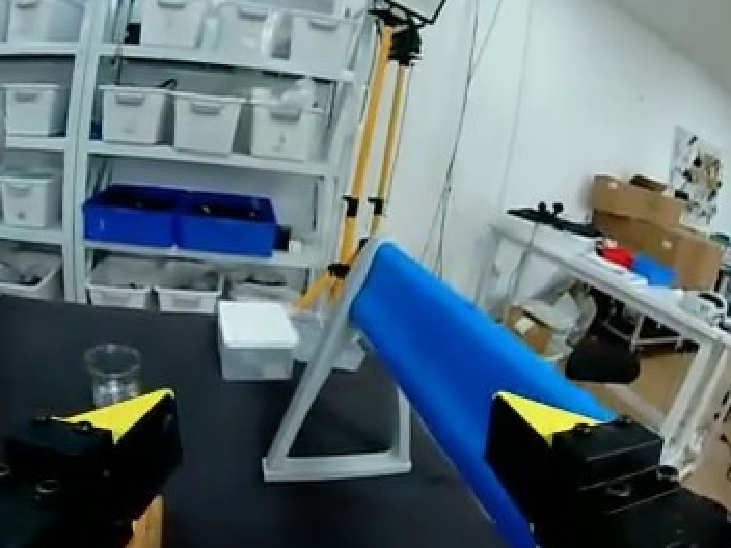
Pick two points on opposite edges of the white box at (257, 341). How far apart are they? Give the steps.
Physical span ~ 10.3 cm
Edges: (221, 341), (295, 341)
Span in pixels = 295 - 221 = 74 px
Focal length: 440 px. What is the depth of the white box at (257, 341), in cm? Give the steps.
Depth = focal length * physical span / span in pixels = 440 * 10.3 / 74 = 61.2 cm
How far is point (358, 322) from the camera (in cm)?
34.8
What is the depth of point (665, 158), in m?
3.118
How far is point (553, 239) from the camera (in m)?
2.040
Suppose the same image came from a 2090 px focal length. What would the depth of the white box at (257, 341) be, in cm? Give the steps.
Depth = focal length * physical span / span in pixels = 2090 * 10.3 / 74 = 290.9 cm
